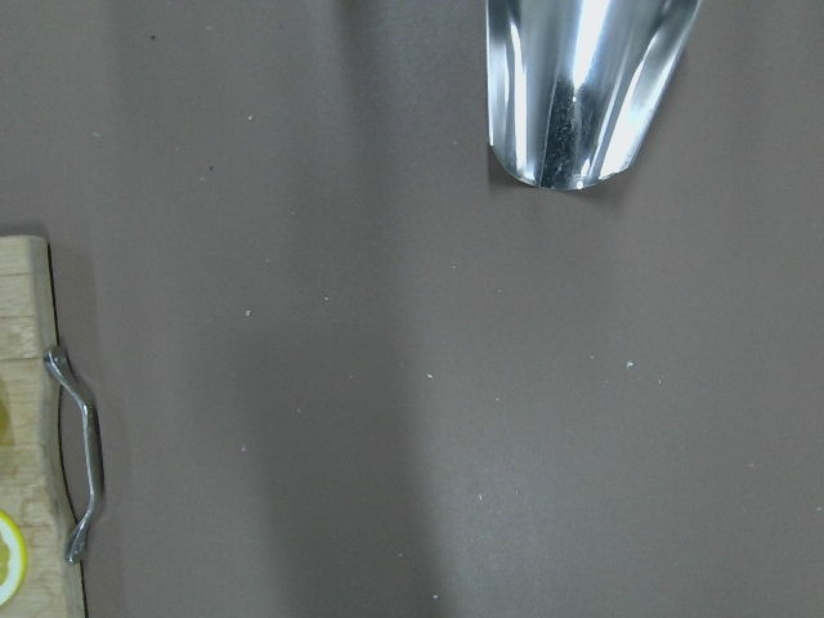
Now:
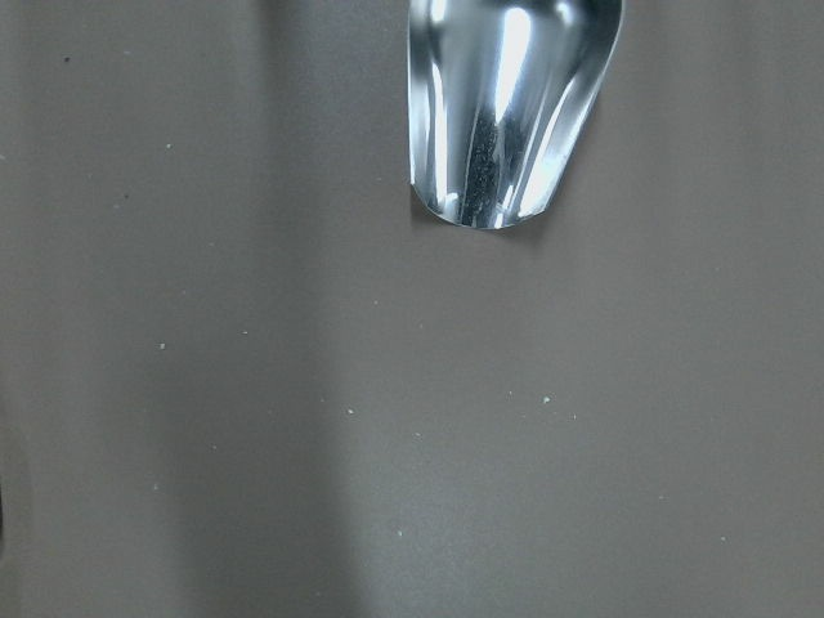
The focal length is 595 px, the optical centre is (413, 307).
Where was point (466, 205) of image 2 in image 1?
[545, 166]
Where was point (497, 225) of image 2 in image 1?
[578, 186]
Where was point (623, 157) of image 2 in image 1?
[710, 112]
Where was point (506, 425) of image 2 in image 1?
[587, 390]
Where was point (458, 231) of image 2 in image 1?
[537, 193]
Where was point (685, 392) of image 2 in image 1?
[777, 355]
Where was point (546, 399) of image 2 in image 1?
[629, 364]
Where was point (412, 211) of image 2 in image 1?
[490, 174]
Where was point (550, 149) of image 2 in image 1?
[634, 104]
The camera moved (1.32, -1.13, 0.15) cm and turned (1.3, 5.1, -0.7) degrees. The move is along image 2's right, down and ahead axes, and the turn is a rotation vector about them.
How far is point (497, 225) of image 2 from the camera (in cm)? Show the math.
Match in image 1: (578, 186)
Lens distortion: small
Without the rotation = (578, 186) rotated by (-1.3, -5.1, 0.7) degrees = (523, 204)
Shift in x = 523 - 497 = 26 px
Pixels from centre = 523 - 413 = 110 px
Depth = (focal length · move right - pixels from centre · move ahead) / shift = (595 · 1.32 - 110 · 0.15) / 26 = (785.4 - 16.5) / 26 = 768.9 / 26 = 29.6 cm
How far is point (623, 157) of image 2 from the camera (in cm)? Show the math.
Match in image 1: (710, 112)
Lens distortion: small
Without the rotation = (710, 112) rotated by (-1.3, -5.1, 0.7) degrees = (647, 137)
Shift in x = 647 - 623 = 24 px
Pixels from centre = 647 - 413 = 234 px
Depth = (focal length · move right - pixels from centre · move ahead) / shift = (595 · 1.32 - 234 · 0.15) / 24 = (785.4 - 35.1) / 24 = 750.3 / 24 = 31.3 cm
